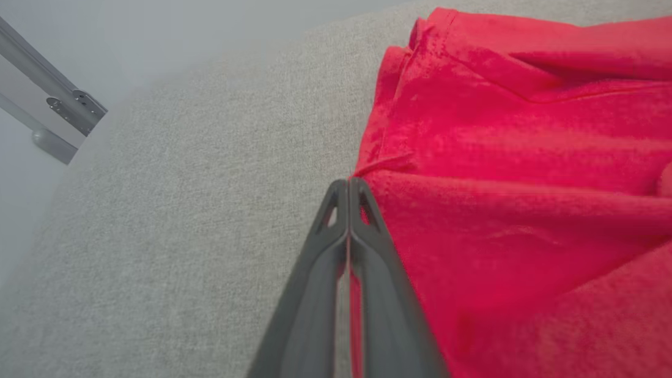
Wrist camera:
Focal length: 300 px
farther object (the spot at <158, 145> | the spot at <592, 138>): spot at <158, 145>
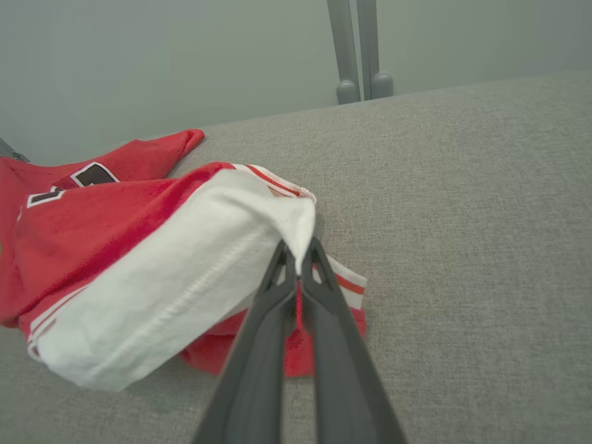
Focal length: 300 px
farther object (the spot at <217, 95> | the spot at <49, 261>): spot at <217, 95>
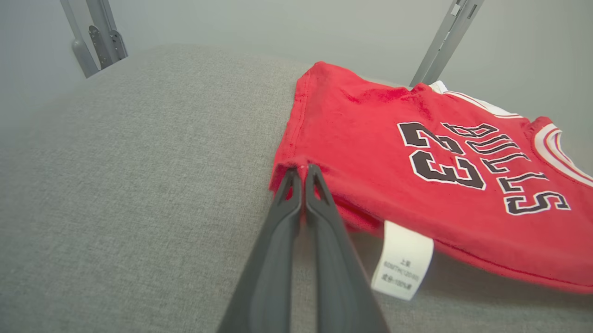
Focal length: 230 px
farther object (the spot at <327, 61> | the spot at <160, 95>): spot at <327, 61>
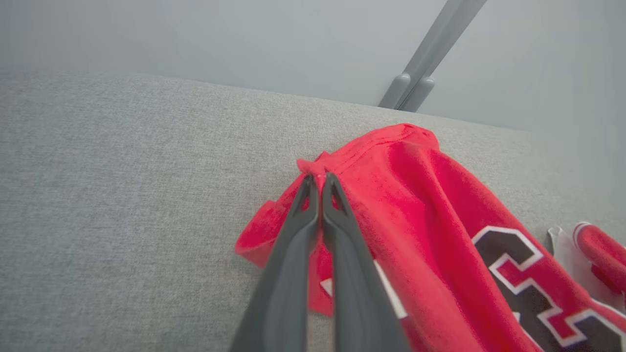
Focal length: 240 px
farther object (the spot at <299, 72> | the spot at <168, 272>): spot at <299, 72>
